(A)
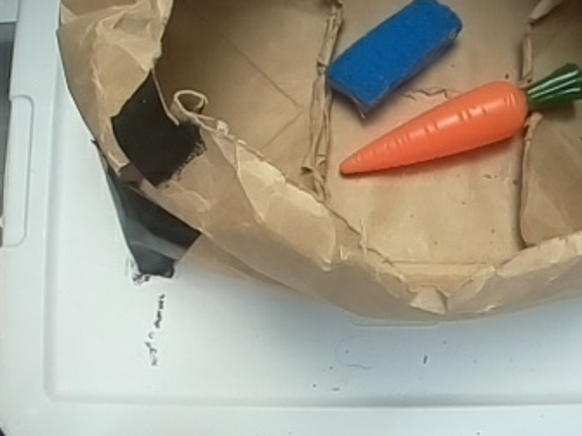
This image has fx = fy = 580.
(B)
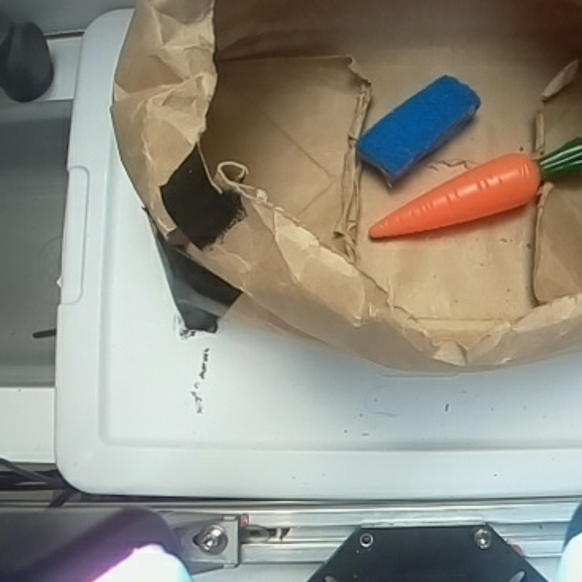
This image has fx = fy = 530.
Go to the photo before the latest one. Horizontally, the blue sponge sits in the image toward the right.
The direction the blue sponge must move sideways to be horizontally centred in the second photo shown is left.
